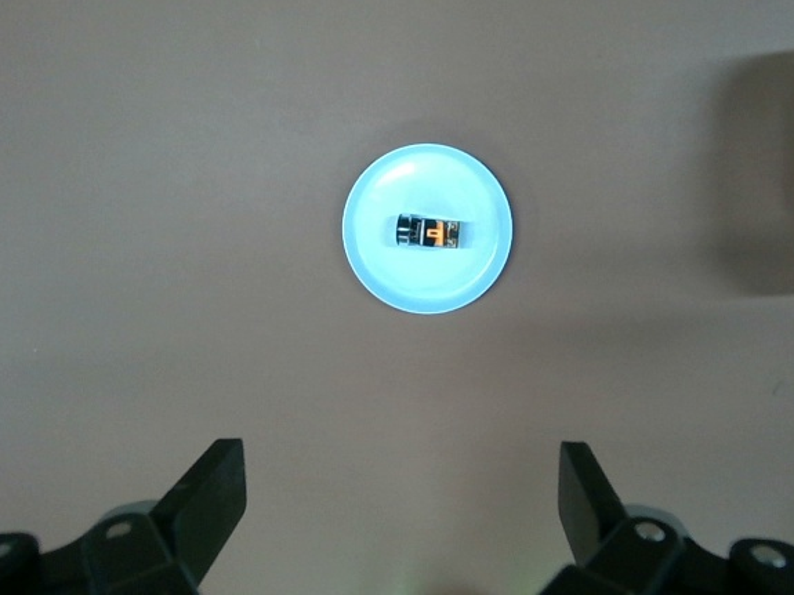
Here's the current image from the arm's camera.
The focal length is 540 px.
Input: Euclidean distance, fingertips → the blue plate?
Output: approx. 447 mm
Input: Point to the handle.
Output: no handle in this image
